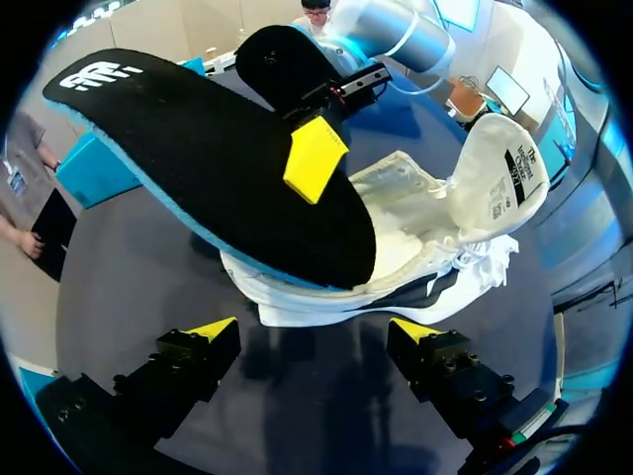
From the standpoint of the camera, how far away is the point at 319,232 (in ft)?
0.316

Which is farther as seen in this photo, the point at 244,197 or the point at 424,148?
the point at 424,148

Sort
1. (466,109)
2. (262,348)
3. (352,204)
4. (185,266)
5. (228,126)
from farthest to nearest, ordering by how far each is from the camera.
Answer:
(466,109)
(185,266)
(262,348)
(352,204)
(228,126)

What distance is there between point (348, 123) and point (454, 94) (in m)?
1.503

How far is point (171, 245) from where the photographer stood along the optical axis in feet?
0.725

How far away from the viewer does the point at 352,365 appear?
0.540ft

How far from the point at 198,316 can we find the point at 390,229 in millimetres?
207

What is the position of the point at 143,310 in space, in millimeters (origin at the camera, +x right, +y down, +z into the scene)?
(-207, 82, 180)

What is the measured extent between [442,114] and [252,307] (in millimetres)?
590

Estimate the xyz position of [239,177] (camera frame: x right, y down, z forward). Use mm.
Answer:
(-27, -24, 71)

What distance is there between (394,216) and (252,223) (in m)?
0.126

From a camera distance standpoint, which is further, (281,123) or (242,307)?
(242,307)

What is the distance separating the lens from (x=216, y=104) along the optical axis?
0.219 ft

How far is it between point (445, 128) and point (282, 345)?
1.684 ft

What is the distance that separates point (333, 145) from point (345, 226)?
0.142 ft

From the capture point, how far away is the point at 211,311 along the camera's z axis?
18.6 centimetres

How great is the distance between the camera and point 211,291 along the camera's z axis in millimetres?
196

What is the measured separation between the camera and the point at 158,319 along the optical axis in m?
0.178

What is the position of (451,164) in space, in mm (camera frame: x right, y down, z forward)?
(239, -135, 291)

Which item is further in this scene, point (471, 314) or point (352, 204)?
point (471, 314)

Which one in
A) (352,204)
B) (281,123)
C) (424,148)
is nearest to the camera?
(281,123)

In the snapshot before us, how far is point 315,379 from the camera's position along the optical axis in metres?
0.159

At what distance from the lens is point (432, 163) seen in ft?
0.946
